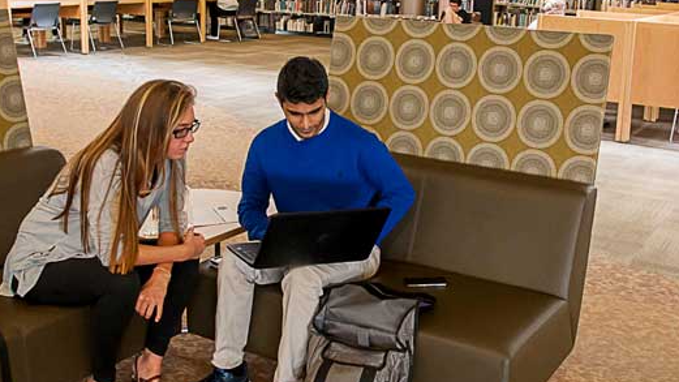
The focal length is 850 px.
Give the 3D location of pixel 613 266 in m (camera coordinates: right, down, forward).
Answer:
(1.37, 0.37, 4.15)

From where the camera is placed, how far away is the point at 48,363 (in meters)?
2.56

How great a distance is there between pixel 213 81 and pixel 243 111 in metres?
1.96

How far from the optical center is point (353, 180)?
2738mm

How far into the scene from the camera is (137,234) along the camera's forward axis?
101 inches

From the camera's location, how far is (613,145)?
275 inches

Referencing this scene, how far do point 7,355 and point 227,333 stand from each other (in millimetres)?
650

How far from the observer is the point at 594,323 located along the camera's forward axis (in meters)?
3.47

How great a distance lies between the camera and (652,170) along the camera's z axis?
616 cm

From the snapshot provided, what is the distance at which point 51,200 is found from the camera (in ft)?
8.56

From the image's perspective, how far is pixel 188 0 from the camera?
13559 mm

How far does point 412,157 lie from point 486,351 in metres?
0.92

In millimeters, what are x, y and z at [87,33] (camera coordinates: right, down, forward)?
(-3501, -2236, 12193)

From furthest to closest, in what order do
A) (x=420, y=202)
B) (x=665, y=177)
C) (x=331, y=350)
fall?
(x=665, y=177), (x=420, y=202), (x=331, y=350)

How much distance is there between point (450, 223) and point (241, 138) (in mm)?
4021

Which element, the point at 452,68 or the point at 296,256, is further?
the point at 452,68

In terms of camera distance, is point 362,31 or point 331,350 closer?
point 331,350

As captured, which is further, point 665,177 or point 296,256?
point 665,177

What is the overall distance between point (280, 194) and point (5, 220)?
3.09ft

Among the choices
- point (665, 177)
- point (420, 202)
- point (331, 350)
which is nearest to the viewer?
point (331, 350)

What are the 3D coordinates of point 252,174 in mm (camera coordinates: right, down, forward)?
(-279, -60, 2825)

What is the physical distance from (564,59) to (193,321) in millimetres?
1575

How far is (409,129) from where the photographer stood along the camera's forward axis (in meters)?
3.19
